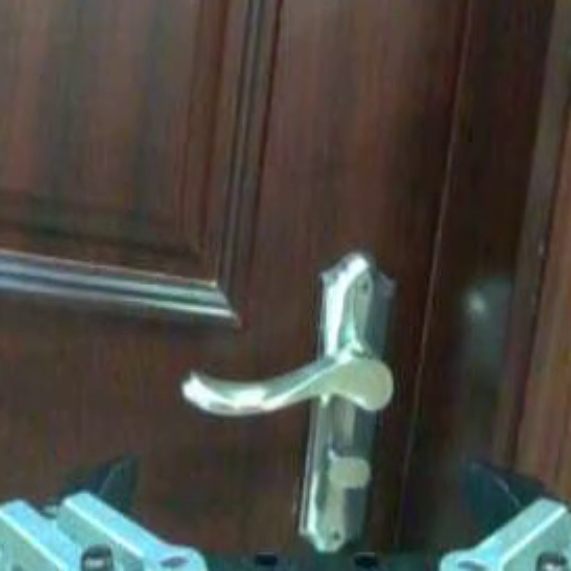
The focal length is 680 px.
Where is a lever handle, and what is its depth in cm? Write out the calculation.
Pixel: (352, 377)
Edge pixels: (182, 387), (391, 378)
Size in the image = sqrt((391 - 182)^2 + (387 - 378)^2) = 209 px
True size ≈ 11.6 cm
Distance = focal length * true size / size in the image = 680 * 11.6 / 209 = 37.7 cm
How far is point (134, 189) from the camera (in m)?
0.394
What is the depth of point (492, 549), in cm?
13.3
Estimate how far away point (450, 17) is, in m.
0.407
